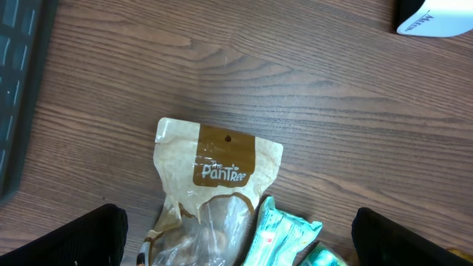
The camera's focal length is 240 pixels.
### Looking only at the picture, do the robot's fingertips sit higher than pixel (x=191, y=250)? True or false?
True

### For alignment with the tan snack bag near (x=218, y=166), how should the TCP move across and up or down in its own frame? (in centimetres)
1.9 centimetres to the left, 7.0 centimetres down

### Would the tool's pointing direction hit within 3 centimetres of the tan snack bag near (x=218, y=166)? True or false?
False

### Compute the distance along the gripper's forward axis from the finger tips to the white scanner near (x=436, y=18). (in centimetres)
~23.3 centimetres

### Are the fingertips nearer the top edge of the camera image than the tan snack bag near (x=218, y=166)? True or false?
False

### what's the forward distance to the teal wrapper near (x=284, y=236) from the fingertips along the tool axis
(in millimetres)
~127 millimetres

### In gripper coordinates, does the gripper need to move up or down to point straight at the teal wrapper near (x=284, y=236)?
Down

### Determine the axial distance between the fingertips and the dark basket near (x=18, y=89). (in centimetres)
~17.3 centimetres

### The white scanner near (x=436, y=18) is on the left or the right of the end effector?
Right

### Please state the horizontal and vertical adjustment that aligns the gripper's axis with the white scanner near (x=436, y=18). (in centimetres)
22.9 centimetres to the right, 7.1 centimetres up

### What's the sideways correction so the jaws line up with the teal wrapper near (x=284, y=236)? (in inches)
2.2 inches to the right

